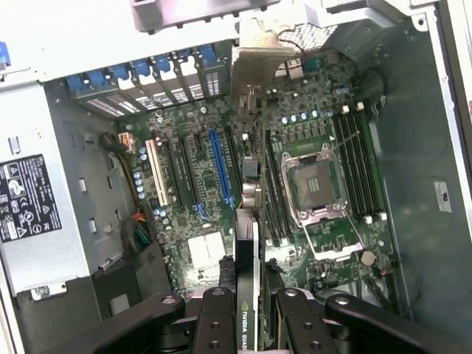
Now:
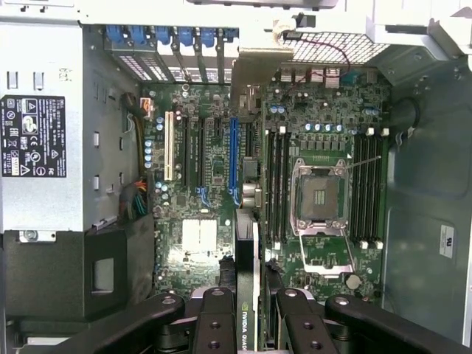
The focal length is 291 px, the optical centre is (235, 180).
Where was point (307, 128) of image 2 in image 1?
[285, 122]
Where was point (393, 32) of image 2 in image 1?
[336, 13]
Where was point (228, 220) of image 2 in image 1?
[231, 229]
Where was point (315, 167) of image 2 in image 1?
[301, 156]
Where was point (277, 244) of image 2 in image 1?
[284, 240]
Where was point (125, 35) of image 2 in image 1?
[86, 81]
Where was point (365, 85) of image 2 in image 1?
[329, 66]
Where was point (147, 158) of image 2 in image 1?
[139, 189]
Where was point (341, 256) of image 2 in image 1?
[350, 235]
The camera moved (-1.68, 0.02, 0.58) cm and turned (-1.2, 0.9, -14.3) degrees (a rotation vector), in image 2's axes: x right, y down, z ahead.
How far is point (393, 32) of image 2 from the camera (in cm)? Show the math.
Same point in image 1: (336, 13)
Lens distortion: small
With the camera's turn undone = (336, 13) rotated by (1.2, -0.9, 14.3) degrees = (371, 36)
Disparity in x = 371 - 393 = -22 px
Pixels from centre = 371 - 235 = 136 px
Depth = (focal length * move right - pixels from centre * move ahead) / disparity = (291 * (-1.68) - 136 * 0.58) / (-22) = (-488.88 - 78.88) / (-22) = -567.76 / (-22) = 25.8 cm
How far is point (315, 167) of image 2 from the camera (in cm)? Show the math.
Same point in image 1: (301, 156)
Lens distortion: small
With the camera's turn undone = (301, 156) rotated by (1.2, -0.9, 14.3) degrees = (301, 166)
Disparity in x = 301 - 315 = -14 px
Pixels from centre = 301 - 235 = 66 px
Depth = (focal length * move right - pixels from centre * move ahead) / disparity = (291 * (-1.68) - 66 * 0.58) / (-14) = (-488.88 - 38.28) / (-14) = -527.16 / (-14) = 37.7 cm
